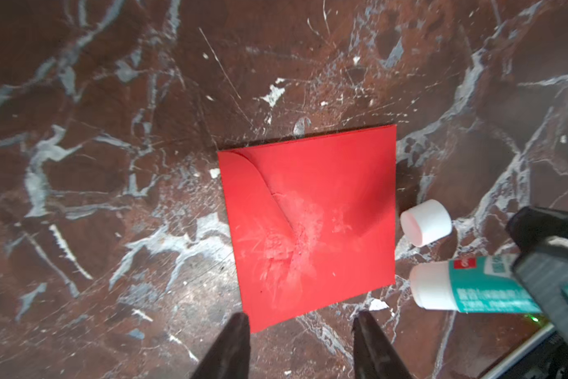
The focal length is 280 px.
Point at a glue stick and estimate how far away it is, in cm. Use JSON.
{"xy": [460, 286], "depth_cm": 13.0}
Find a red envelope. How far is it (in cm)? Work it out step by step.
Position in the image: (315, 223)
Edges: (306, 134), (331, 303)
Apparent size = sqrt((331 - 306)**2 + (303 - 134)**2) = 171 px
Real size ~ 11.0 cm
Depth = focal length * real size / apparent size = 280 * 11.0 / 171 = 18.0 cm
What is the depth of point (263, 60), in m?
0.146
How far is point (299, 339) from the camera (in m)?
0.193
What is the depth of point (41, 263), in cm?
13.5
